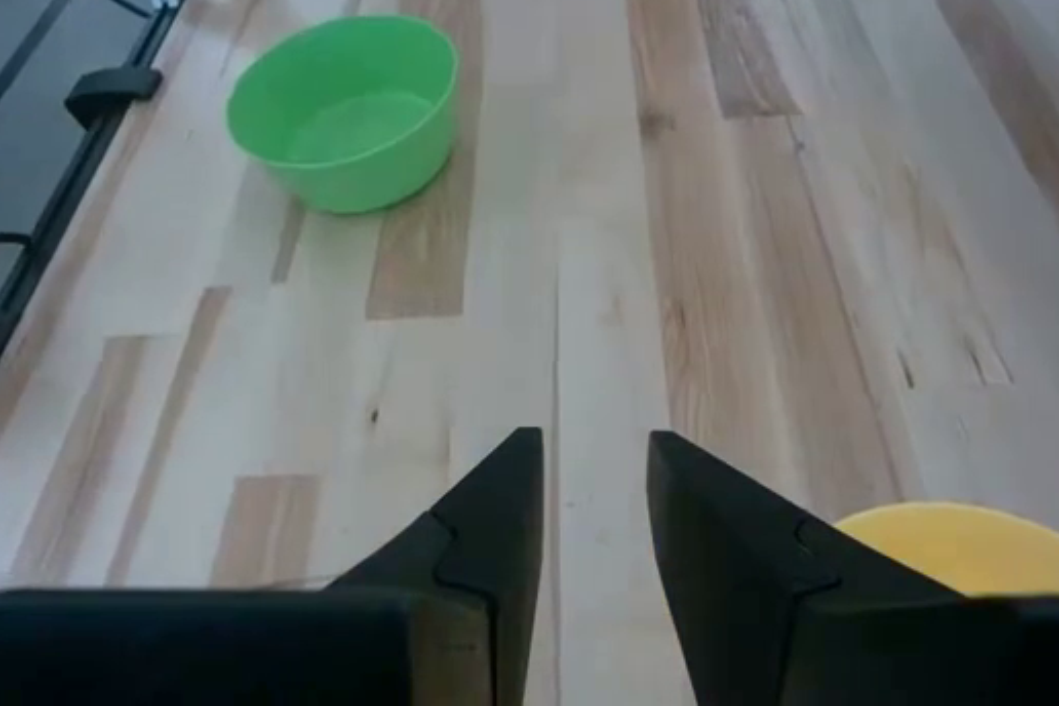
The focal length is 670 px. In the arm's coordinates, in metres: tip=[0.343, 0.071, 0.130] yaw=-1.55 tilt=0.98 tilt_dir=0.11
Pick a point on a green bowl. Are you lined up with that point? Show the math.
Green bowl: pixel (345, 99)
Where the gripper would land if lowered vertically: (620, 635)
Error right in the picture ≈ -0.138 m
Error up in the picture ≈ 0.290 m
Picture right, in the arm's axes = (cos(yaw), sin(yaw)) = (cos(-1.55), sin(-1.55)) = (0.021, -1.000)
Picture up, in the arm's axes = (-sin(yaw), cos(yaw)) = (1.000, 0.021)
Move = error right × picture right + error up × picture up = -0.138 × (0.021, -1.000) + 0.290 × (1.000, 0.021) = (0.287, 0.144) m
Goal = tip + move = (0.343, 0.071) + (0.287, 0.144) = (0.630, 0.215) m
Distance to move = √(0.287² + 0.144²) = 0.321 m
Lined up (within 0.02 m)? 0.321 ≥ 0.02, so no
